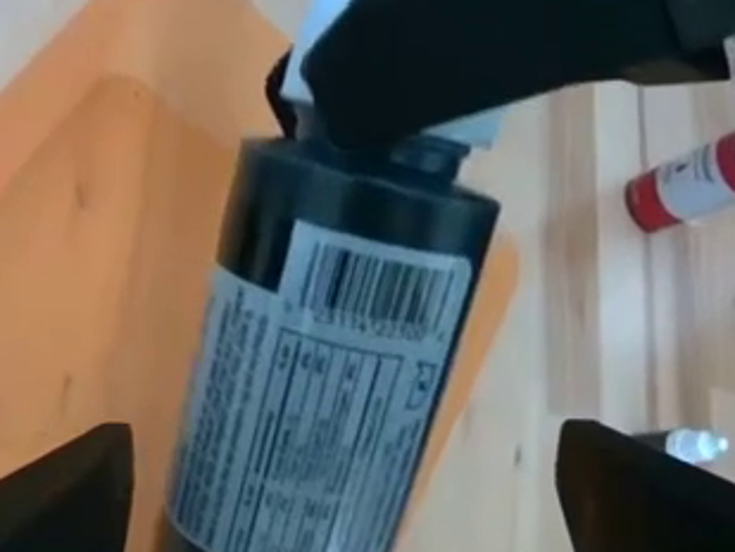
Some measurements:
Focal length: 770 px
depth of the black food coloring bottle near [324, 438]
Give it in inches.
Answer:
3.7 inches.
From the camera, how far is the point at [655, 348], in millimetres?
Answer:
458 millimetres.
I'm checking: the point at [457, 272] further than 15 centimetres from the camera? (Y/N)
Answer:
N.
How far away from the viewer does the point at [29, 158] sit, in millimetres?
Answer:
289 millimetres.
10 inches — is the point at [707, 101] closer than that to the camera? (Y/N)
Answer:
N.
